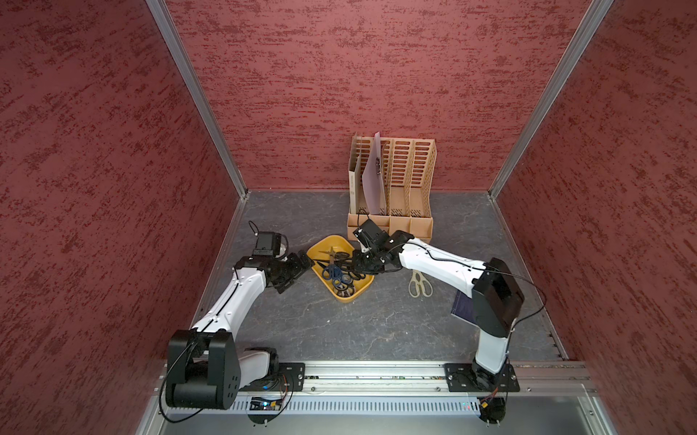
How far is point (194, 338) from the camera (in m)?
0.432
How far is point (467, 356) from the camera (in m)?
0.797
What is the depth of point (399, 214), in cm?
114.6
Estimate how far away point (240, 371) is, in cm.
45.9
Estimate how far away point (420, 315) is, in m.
0.876
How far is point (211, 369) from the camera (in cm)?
40.7
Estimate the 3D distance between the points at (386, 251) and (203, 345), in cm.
40.2
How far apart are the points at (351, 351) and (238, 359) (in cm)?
43.2
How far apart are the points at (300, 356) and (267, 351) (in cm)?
17.3
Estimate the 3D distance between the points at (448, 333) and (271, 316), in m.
0.577
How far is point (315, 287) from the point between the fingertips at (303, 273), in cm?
9.6
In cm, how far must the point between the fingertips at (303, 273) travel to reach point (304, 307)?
12.3
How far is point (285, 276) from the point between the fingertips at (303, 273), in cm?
13.1
